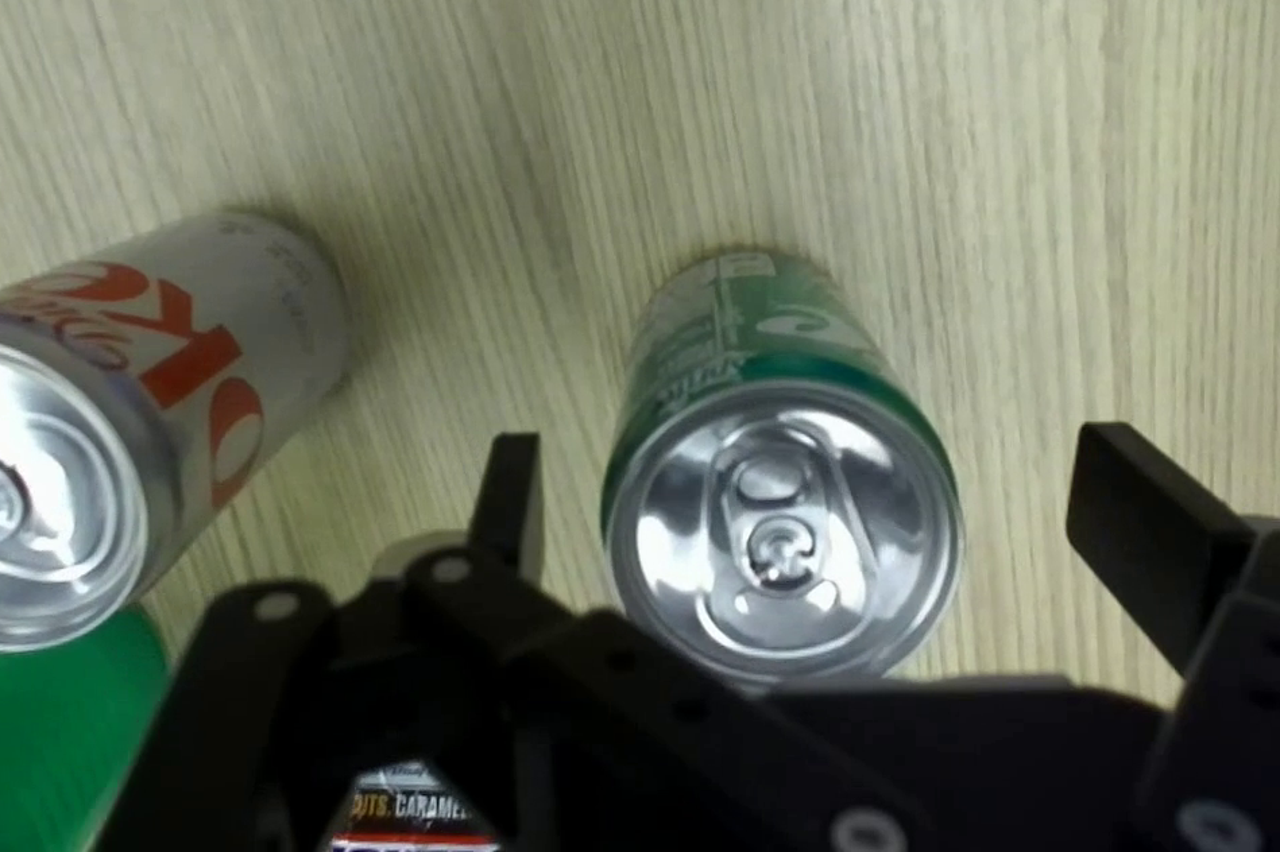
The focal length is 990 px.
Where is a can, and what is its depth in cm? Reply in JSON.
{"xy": [28, 449], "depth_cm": 15.0}
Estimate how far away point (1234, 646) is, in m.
0.091
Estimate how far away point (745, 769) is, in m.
0.076
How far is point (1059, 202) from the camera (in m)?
0.235
